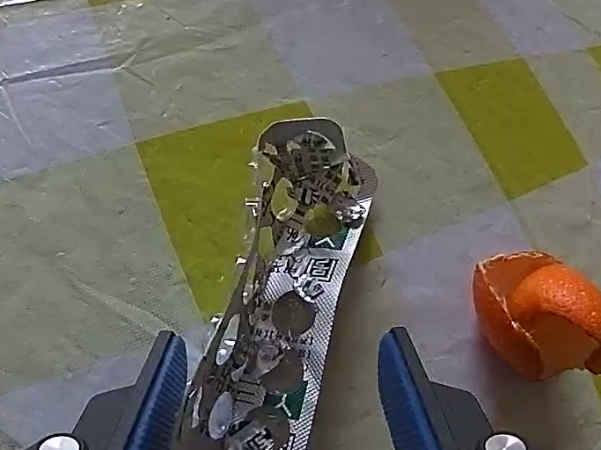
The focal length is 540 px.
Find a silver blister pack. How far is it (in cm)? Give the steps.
Location: (256, 387)
Edge pixels: (235, 287), (336, 313)
Size in the image = sqrt((336 - 235)^2 + (313 - 287)^2) = 104 px
Actual size: about 2.6 cm
Depth = focal length * actual size / size in the image = 540 * 2.6 / 104 = 13.5 cm
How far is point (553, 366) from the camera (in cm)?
13.4
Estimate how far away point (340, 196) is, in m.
0.148
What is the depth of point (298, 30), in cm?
18.5
